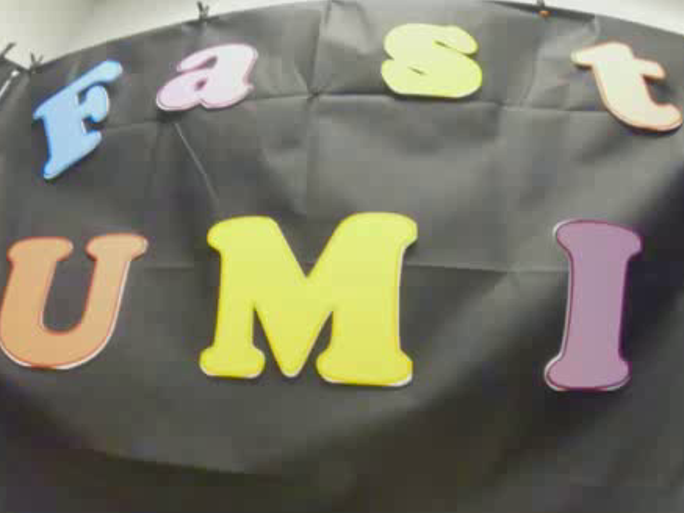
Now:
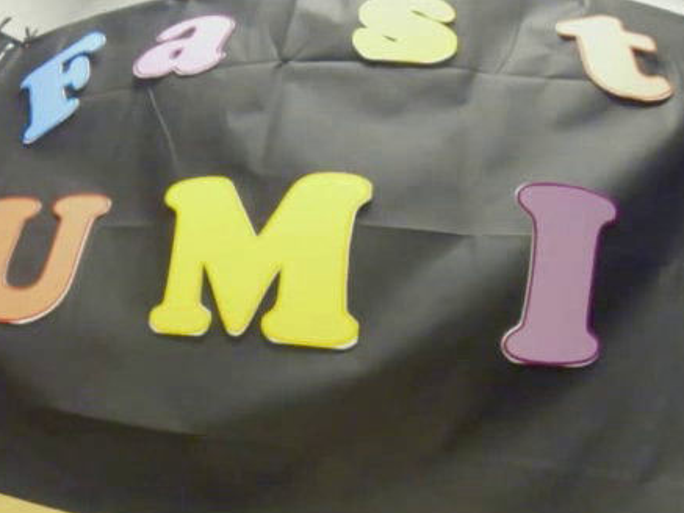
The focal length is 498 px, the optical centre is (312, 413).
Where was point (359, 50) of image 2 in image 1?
[388, 84]
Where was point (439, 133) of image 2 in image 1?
[472, 169]
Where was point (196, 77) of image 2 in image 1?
[224, 110]
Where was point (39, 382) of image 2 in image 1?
[87, 427]
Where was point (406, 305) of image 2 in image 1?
[454, 341]
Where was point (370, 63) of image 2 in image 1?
[400, 97]
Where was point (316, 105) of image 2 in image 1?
[352, 141]
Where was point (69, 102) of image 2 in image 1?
[90, 135]
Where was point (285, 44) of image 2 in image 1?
[313, 76]
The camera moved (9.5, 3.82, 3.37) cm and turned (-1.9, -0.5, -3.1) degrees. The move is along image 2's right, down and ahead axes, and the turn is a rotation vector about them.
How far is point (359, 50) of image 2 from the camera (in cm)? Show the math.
In image 1: (388, 84)
Lens distortion: too large to triangulate
Estimated depth ~ 67.8 cm
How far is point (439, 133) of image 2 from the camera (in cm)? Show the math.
In image 1: (472, 169)
Lens distortion: too large to triangulate
Estimated depth ~ 66.2 cm
